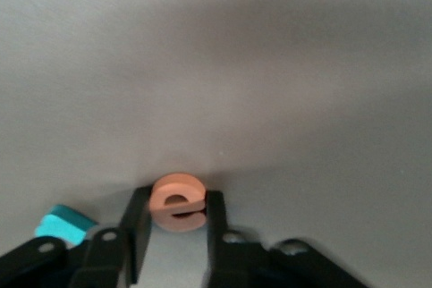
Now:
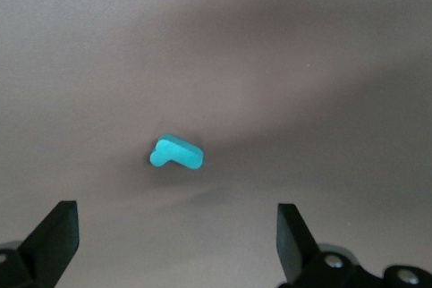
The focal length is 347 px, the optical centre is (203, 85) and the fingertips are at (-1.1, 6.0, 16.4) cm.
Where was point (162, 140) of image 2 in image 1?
[50, 215]
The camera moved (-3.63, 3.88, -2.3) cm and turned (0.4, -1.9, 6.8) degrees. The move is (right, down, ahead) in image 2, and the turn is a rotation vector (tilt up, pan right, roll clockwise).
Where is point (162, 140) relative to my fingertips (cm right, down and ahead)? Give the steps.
Match in image 1: (50, 215)
Lens distortion: small
Without the rotation = (50, 215) rotated by (-0.4, 1.9, -6.8) degrees = (79, 232)
Shift in y = 232 − 140 = 92 px
Pixels from centre = 232 − 85 = 147 px
Depth = (focal length × move down − pixels from centre × move ahead) ÷ shift = (347 × 3.88 − 147 × (-2.3)) ÷ 92 = (1346.36 − (-338.1)) ÷ 92 = 1684.46 ÷ 92 = 18.3 cm
Right of the camera = (x − centre x) × depth ÷ focal length = (162 − 203) × 18.3 ÷ 347 = -2.2 cm
Down from the camera = (y − centre y) × depth ÷ focal length = (140 − 85) × 18.3 ÷ 347 = 2.9 cm
From the fingertips = (right, down, depth) − fingertips = (-2.2, 2.9, 18.3) − (-1.1, 6.0, 16.4) = (-1.1, -3.1, 1.9) cm
If I closed now, would that point be between the fingertips? no
